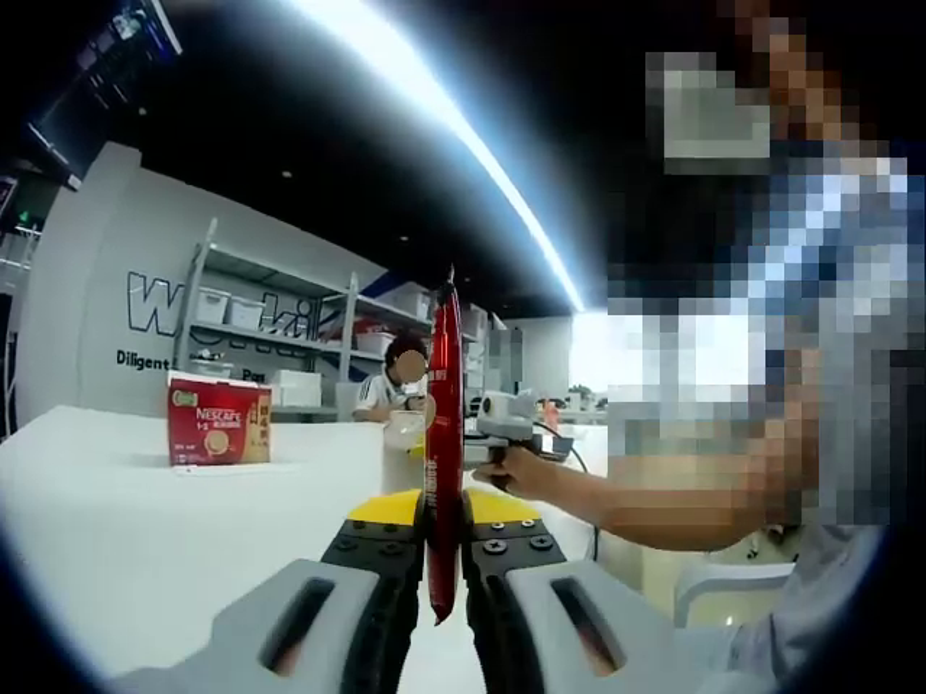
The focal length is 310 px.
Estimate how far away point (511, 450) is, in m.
0.396
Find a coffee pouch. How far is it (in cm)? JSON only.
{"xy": [443, 447], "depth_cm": 9.8}
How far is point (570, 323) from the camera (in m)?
4.953
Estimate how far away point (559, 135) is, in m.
1.827
